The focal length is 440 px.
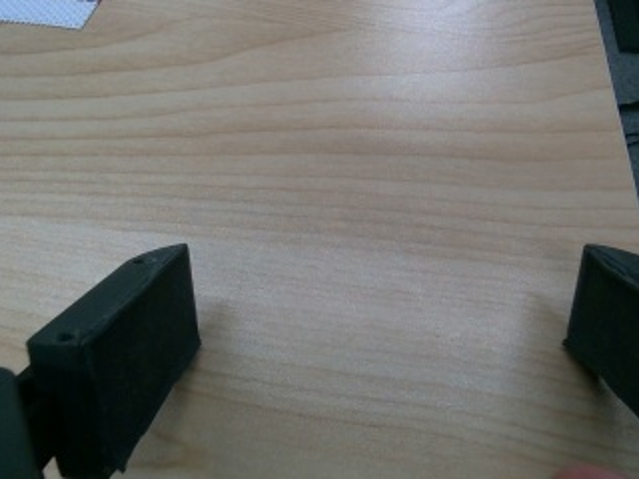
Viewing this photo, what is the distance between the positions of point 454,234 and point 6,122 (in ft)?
0.45

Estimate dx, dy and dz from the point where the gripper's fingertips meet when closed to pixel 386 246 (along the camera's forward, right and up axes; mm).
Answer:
(0, 1, 5)

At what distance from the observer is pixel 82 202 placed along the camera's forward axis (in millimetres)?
122

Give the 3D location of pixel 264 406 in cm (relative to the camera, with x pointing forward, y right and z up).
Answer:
(9.5, -1.2, -3.6)

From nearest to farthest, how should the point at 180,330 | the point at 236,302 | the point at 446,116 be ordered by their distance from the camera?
the point at 180,330
the point at 236,302
the point at 446,116

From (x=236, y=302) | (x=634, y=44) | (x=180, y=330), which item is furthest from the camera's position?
(x=634, y=44)

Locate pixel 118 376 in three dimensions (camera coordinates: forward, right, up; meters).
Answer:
(0.066, -0.030, -0.020)

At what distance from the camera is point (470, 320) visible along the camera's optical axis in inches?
3.97

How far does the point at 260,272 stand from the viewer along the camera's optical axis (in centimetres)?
11.0

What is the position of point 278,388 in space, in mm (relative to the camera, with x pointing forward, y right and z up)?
(96, -9, -33)

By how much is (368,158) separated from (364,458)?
77 mm

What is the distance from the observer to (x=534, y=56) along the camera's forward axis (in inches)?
5.55

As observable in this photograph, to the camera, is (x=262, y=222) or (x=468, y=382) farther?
(x=262, y=222)

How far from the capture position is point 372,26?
0.495ft

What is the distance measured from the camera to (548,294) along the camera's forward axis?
0.10 metres

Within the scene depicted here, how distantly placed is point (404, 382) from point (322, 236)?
1.63 inches

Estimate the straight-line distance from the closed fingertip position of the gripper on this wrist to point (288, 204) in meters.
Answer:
0.03

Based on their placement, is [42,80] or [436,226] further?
[42,80]

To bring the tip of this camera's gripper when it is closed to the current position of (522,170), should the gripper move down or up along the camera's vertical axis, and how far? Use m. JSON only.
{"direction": "up", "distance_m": 0.026}

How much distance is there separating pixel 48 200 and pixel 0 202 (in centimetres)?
1.3

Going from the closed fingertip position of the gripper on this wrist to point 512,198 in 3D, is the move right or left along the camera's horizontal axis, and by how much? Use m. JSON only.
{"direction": "right", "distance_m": 0.037}

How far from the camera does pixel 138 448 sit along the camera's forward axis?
92mm

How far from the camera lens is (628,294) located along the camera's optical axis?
0.07 meters

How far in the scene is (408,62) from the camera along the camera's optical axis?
0.466 feet

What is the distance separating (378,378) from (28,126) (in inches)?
4.99

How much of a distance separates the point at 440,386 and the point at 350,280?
0.03m
